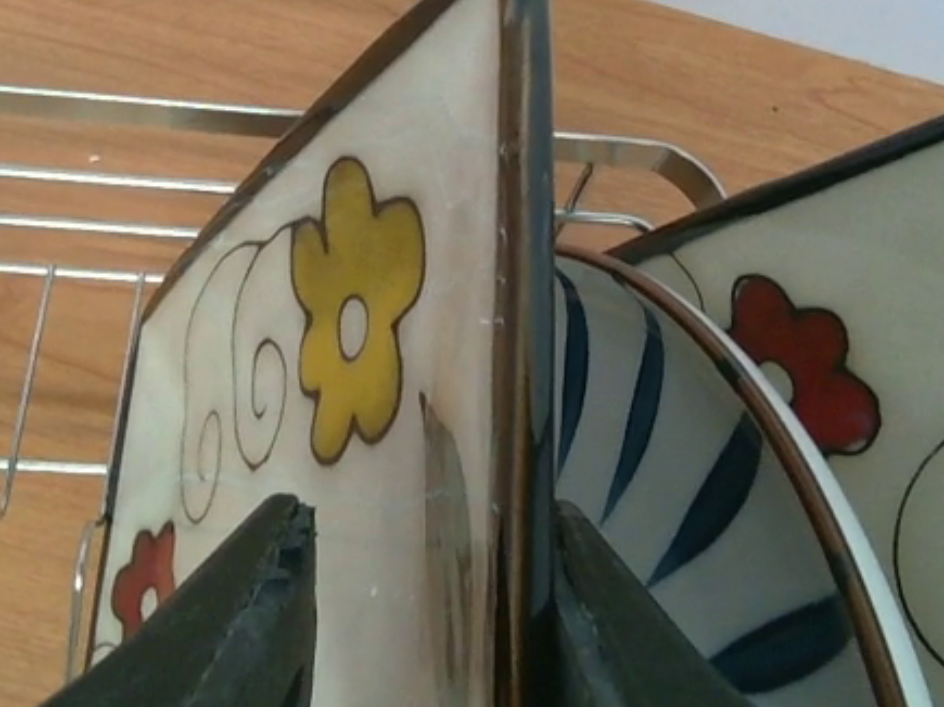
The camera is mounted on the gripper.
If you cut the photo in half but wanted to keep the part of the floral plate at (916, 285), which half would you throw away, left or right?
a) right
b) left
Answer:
b)
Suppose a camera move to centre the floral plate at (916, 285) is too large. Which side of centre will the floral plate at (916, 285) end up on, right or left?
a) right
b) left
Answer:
b)
